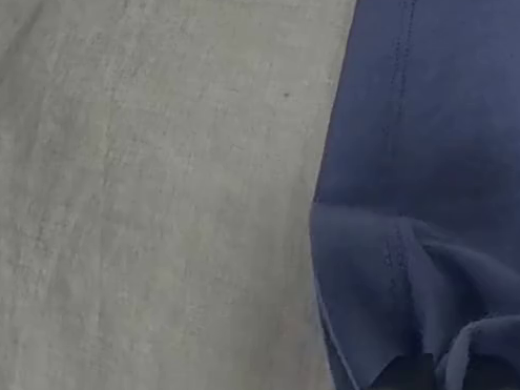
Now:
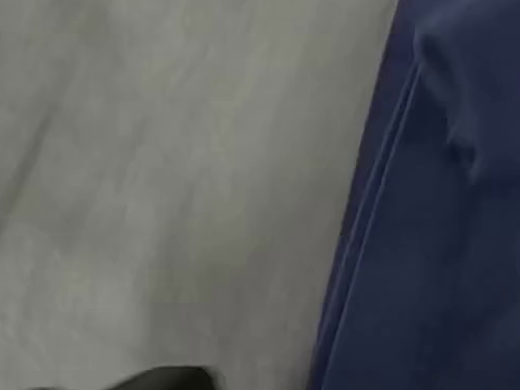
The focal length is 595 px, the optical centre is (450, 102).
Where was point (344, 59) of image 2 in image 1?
out of view
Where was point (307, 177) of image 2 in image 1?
out of view
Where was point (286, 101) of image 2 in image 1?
out of view
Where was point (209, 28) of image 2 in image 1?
out of view
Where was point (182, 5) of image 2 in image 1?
out of view
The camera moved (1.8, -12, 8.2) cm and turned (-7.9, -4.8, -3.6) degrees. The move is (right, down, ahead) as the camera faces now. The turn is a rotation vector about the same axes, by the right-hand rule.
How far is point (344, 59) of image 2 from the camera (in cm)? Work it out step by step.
Match in image 1: out of view, so can't triangulate
Estimated depth ≈ 14.4 cm
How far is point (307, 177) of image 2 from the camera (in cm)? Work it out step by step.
Match in image 1: out of view, so can't triangulate
Estimated depth ≈ 13.1 cm
